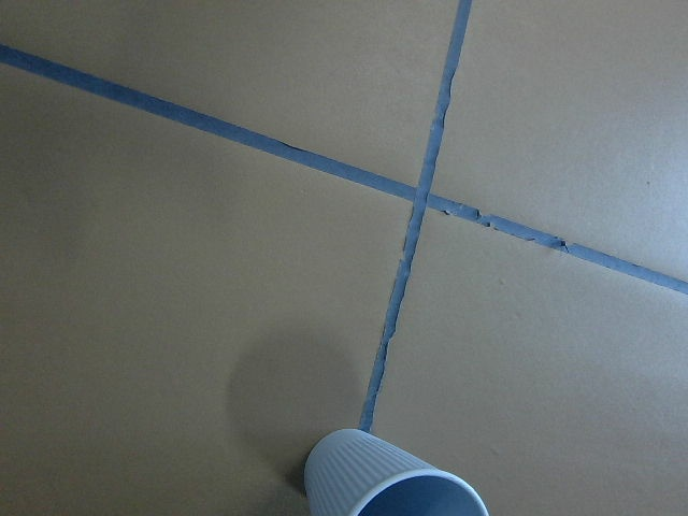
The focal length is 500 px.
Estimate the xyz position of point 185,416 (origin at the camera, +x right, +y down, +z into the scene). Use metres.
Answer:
(-0.096, 0.094, 0.303)

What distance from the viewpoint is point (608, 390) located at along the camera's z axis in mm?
405

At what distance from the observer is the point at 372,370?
1.120 ft

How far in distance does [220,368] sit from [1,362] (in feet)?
0.388

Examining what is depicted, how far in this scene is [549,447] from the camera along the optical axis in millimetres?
386

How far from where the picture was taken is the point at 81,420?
0.937ft

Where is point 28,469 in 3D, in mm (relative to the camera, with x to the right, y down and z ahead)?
(-176, 116, 277)

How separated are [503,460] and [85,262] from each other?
31.8 centimetres

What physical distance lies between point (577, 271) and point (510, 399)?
4.52 inches

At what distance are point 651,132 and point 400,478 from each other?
1.194 feet

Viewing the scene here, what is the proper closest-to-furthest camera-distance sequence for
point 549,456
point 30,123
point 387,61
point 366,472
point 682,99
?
point 366,472 → point 30,123 → point 387,61 → point 549,456 → point 682,99

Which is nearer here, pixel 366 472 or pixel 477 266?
pixel 366 472

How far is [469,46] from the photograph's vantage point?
0.367 m

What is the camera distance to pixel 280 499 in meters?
0.321

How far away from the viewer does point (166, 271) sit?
0.987ft

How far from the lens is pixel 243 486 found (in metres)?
0.314

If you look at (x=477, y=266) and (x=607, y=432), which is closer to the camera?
(x=477, y=266)

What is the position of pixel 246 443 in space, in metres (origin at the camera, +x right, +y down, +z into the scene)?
(-0.061, 0.115, 0.315)

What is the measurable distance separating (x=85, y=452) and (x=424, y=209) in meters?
0.261

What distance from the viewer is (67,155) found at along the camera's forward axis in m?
0.285

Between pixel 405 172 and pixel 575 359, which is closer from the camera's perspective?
pixel 405 172

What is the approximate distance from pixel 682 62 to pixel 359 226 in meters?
0.333

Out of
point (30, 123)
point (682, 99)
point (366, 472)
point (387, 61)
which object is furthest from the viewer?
point (682, 99)
